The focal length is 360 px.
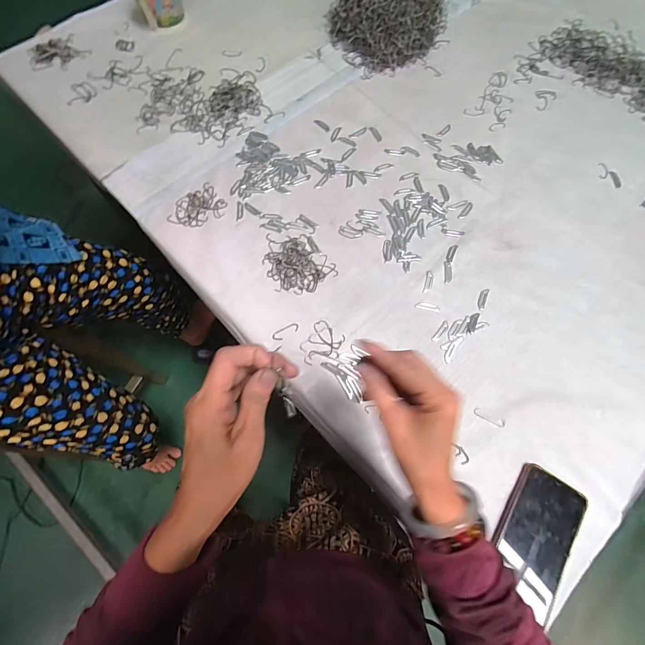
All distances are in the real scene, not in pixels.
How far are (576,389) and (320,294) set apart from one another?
0.376 metres

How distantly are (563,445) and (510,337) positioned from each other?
0.501ft

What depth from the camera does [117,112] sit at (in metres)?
0.634

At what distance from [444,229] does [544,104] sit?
1.195 feet

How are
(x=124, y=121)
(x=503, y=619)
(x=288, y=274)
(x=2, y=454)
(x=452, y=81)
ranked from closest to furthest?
(x=503, y=619) → (x=288, y=274) → (x=124, y=121) → (x=452, y=81) → (x=2, y=454)

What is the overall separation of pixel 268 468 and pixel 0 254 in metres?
0.872

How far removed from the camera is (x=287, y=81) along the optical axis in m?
0.674

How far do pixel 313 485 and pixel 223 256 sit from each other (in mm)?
421

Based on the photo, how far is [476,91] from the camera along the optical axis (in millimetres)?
684

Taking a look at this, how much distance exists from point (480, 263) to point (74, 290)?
27.76 inches

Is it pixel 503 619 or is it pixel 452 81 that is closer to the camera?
pixel 503 619

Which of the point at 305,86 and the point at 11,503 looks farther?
the point at 11,503

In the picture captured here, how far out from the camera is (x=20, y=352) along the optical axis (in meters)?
0.574

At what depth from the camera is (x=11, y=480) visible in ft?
3.585

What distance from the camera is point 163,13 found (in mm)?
688

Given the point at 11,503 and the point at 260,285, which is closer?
the point at 260,285

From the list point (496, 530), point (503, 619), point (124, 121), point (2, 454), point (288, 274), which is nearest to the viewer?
point (503, 619)

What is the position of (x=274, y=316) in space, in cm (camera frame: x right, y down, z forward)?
(-6.8, -0.8, 51.1)

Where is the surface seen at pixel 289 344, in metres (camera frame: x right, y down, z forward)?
(-0.045, 0.030, 0.498)

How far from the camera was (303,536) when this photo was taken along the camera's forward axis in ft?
1.662

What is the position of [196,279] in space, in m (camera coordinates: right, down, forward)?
(-0.183, -0.063, 0.523)

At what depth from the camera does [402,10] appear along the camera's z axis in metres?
0.643

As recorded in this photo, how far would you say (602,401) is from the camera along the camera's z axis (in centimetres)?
48.5
